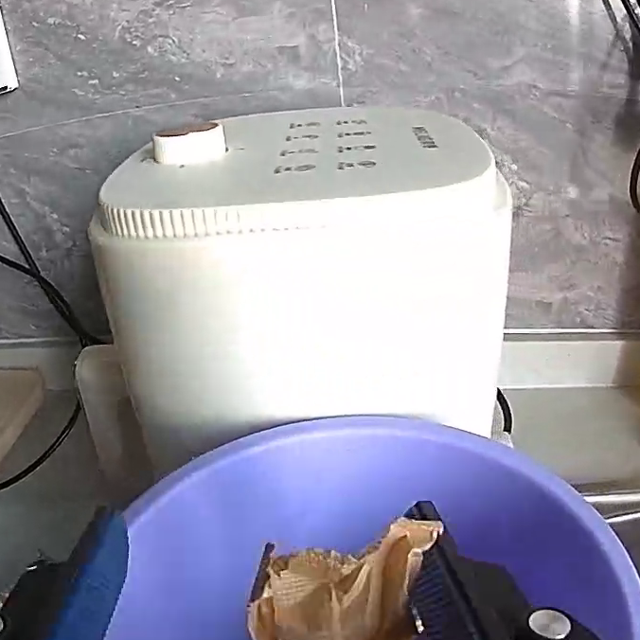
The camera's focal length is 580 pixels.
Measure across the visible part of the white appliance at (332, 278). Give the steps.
Real size ~ 18.2 cm
Endpoints: (104, 305), (508, 258)
Size in pixels = sqrt((508 - 104)**2 + (305 - 258)**2) = 407 px
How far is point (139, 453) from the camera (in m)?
0.42
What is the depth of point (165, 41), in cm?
38.3
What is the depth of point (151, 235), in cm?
22.4
